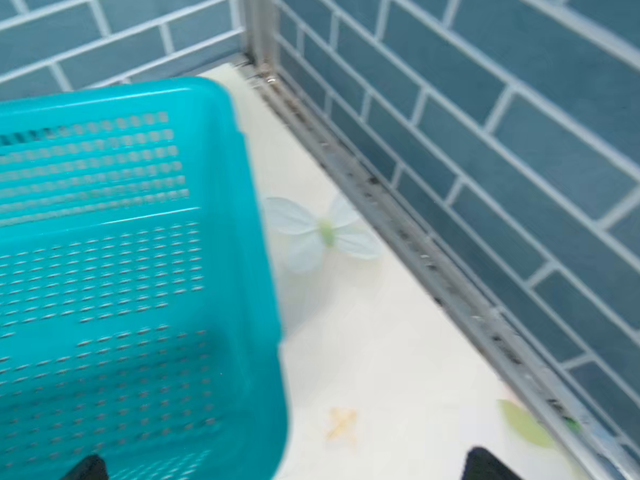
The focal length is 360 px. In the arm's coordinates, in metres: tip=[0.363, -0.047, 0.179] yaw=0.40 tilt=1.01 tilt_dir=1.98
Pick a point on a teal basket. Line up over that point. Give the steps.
Teal basket: at (15, 296)
Where the gripper would land: (278, 476)
Gap right in the image ≈ -0.234 m
Gap up in the image ≈ 0.132 m
Image right, in the arm's axes = (cos(yaw), sin(yaw)) = (cos(0.40), sin(0.40)) = (0.921, 0.389)
Image up, in the arm's axes = (-sin(yaw), cos(yaw)) = (-0.389, 0.921)
Move = gap right × image right + gap up × image up = -0.234 × (0.921, 0.389) + 0.132 × (-0.389, 0.921) = (-0.267, 0.031) m
Goal = tip + move = (0.363, -0.047) + (-0.267, 0.031) = (0.096, -0.016) m
Distance to move = √((-0.267)² + 0.031²) = 0.269 m
Already lined up (within 0.02 m)? 0.269 ≥ 0.02, so no
